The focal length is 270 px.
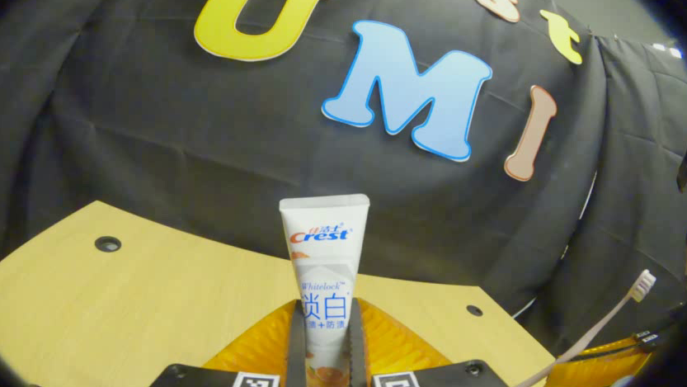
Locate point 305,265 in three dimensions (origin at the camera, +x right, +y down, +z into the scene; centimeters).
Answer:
(-1.5, 3.4, 10.5)

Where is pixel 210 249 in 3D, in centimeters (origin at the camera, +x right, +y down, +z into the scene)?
(-31.1, 15.0, 55.4)

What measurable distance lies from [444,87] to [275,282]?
2.161 feet

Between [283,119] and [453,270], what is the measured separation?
0.697m

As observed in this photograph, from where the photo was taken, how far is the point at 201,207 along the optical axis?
58.9cm

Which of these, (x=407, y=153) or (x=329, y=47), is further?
(x=407, y=153)

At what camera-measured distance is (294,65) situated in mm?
529

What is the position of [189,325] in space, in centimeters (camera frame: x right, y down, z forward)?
(-23.7, 23.5, 31.2)

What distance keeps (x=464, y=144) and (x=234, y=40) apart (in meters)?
0.630

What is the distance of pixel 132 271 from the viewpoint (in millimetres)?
354

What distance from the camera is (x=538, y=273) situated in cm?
75.2

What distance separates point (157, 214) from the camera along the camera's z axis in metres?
0.575

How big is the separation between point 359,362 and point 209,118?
24.26 inches

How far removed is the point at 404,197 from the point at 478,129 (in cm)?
29.4

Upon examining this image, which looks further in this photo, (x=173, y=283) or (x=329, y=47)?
(x=329, y=47)

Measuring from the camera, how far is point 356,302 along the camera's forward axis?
0.131m

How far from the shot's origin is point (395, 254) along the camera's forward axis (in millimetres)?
705

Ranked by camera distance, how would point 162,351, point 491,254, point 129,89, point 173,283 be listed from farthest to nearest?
point 491,254, point 129,89, point 173,283, point 162,351

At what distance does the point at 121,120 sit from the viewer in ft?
1.596

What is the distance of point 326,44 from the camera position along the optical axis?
0.521 m

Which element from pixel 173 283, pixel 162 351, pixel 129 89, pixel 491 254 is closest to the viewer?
pixel 162 351

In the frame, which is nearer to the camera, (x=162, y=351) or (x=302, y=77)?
(x=162, y=351)

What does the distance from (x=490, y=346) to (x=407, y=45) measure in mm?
862
